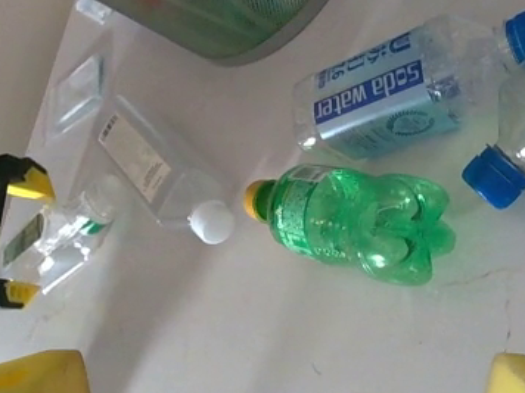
Q: Splitting the image with a vertical line between the yellow cap at (254, 189) and the green bottle at (335, 217), is the green bottle at (335, 217) in the right or left part?
A: right
Q: Coming at the yellow cap at (254, 189) from the same side as the labelled bottle at (404, 91): is that the left or right in the camera image?
A: right
